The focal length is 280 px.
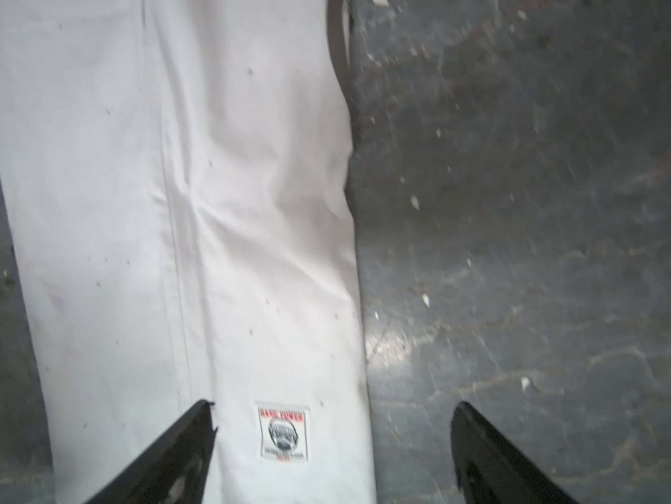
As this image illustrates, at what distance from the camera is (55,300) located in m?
0.203

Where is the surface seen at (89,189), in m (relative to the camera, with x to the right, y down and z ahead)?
(-0.164, -0.039, 0.187)

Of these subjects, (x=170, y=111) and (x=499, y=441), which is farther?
(x=170, y=111)

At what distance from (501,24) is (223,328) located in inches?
9.19

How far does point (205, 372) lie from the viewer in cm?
19.7

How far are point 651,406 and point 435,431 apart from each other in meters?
0.128

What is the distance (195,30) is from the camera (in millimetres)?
165

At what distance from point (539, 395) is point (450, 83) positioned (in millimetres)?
185

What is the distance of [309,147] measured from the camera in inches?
6.65

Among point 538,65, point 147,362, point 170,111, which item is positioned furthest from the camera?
point 147,362

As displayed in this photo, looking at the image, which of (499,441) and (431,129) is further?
(431,129)

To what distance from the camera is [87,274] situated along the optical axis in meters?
0.196

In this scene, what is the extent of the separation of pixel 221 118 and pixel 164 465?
0.164 m

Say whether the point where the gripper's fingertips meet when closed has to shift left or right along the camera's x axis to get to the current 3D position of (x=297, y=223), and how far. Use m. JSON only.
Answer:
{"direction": "left", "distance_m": 0.022}

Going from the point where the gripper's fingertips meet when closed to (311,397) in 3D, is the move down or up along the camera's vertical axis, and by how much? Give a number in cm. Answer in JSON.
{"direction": "down", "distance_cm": 4.2}

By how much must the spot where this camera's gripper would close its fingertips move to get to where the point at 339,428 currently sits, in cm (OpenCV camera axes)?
(0.4, 6.2, 9.8)

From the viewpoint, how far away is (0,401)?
0.733 ft

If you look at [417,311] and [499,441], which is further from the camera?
[417,311]

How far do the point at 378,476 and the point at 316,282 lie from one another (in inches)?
5.36

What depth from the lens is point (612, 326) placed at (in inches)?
6.57

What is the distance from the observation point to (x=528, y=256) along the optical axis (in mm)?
166

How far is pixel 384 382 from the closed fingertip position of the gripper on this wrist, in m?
0.102

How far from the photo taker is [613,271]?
16.3 centimetres

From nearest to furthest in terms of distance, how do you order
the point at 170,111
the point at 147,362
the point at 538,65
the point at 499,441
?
the point at 499,441, the point at 538,65, the point at 170,111, the point at 147,362

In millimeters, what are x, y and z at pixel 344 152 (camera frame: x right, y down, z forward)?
(5, -55, 168)

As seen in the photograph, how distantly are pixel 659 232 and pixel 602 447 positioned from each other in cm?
12.8

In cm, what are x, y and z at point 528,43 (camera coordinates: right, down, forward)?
(10.3, -10.4, 15.1)
